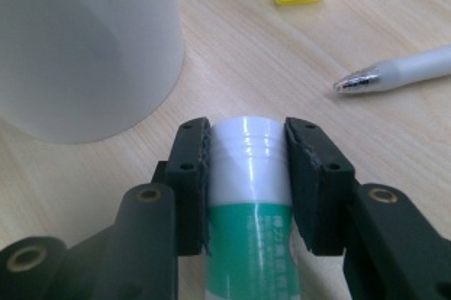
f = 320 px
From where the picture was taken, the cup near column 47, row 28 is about 7.1 centimetres away.
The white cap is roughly 2.1 centimetres across.
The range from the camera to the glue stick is 7.1 centimetres.
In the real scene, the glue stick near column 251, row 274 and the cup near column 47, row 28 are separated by 7.2 centimetres, point to point.
